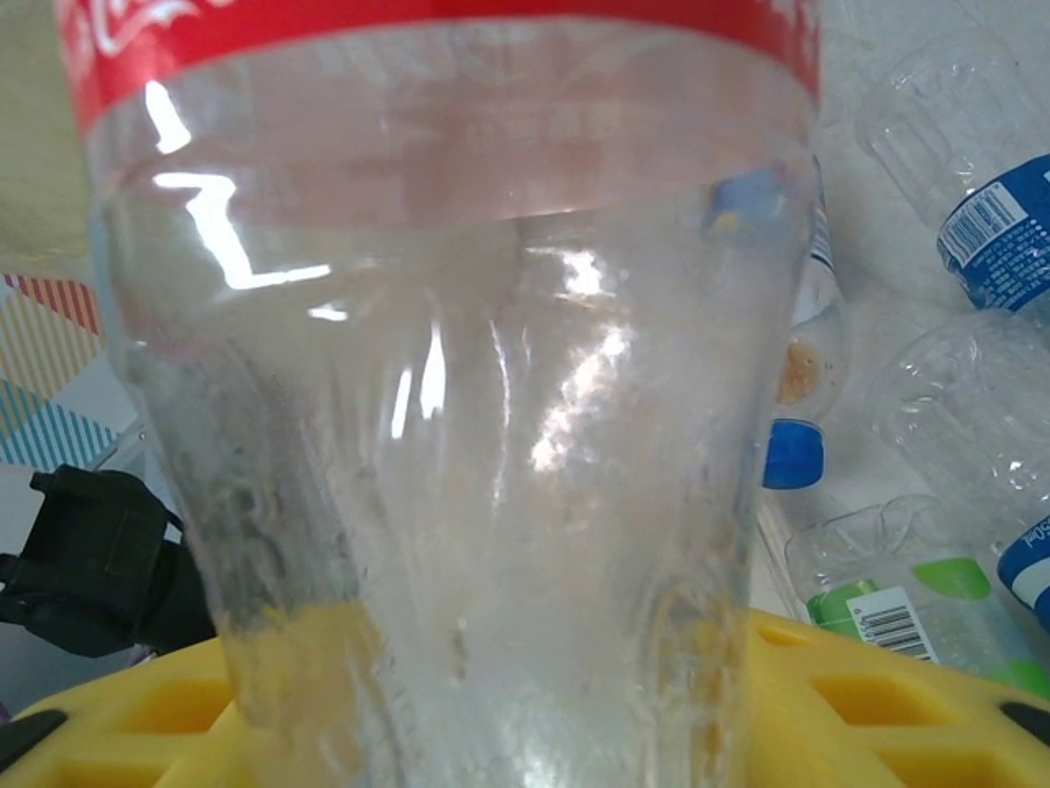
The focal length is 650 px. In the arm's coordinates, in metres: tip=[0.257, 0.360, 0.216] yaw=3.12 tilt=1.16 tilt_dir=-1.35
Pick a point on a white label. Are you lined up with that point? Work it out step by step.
White label: at (883, 614)
Going straight down, the gripper lands at: (788, 778)
Gap right in the picture ≈ 0.048 m
Gap up in the picture ≈ 0.036 m
Picture right, in the arm's axes = (cos(yaw), sin(yaw)) = (cos(3.12), sin(3.12)) = (-1.000, 0.022)
Picture up, in the arm's axes = (-sin(yaw), cos(yaw)) = (-0.022, -1.000)
Move = gap right × picture right + gap up × picture up = 0.048 × (-1.000, 0.022) + 0.036 × (-0.022, -1.000) = (-0.049, -0.035) m
Target = tip + move = (0.257, 0.360) + (-0.049, -0.035) = (0.208, 0.325) m
Distance to move = √((-0.049)² + (-0.035)²) = 0.060 m
Lined up (within 0.02 m)? 0.060 ≥ 0.02, so no
